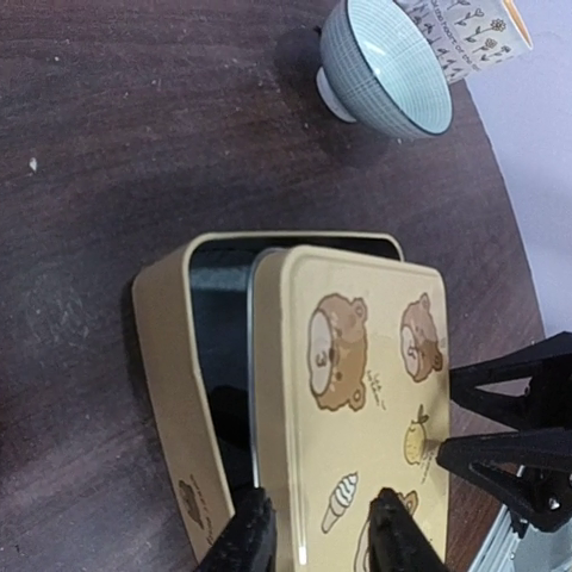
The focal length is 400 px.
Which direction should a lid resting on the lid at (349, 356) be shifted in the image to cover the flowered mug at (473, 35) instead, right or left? right
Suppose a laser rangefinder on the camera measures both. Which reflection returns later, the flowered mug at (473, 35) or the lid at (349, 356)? the flowered mug
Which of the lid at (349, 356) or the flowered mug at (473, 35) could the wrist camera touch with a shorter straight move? the lid
